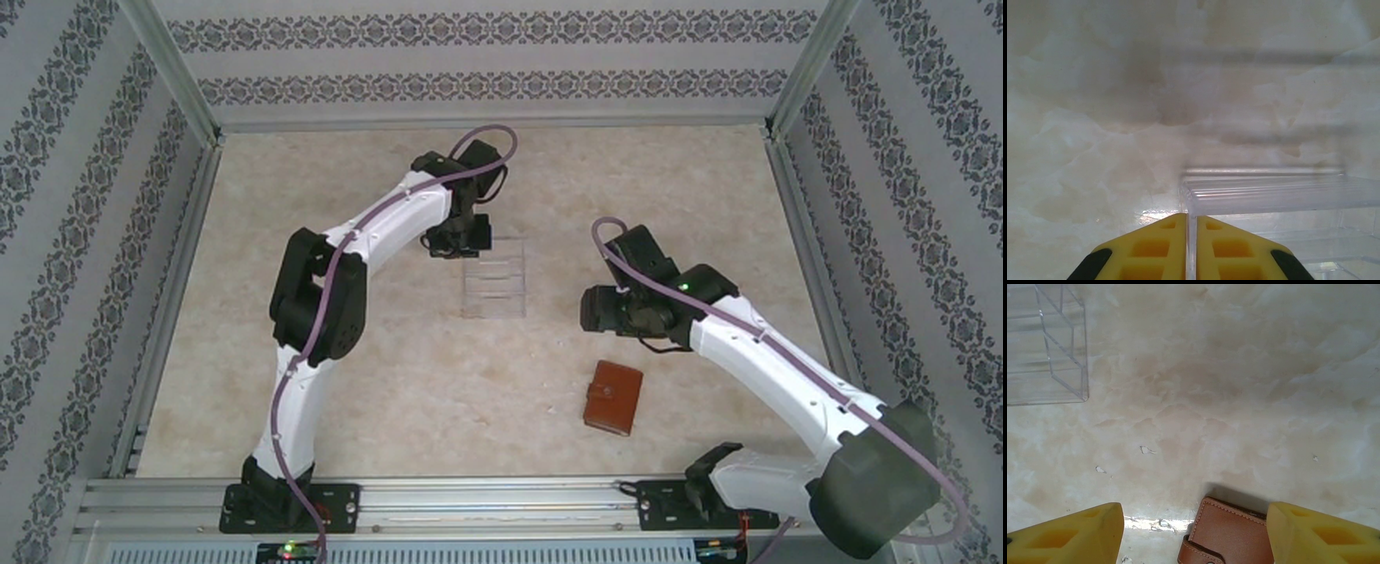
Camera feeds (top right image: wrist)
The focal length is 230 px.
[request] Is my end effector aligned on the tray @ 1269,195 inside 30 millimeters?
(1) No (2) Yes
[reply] (1) No
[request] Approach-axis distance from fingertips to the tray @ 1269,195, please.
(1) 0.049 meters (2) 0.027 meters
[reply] (1) 0.049 meters
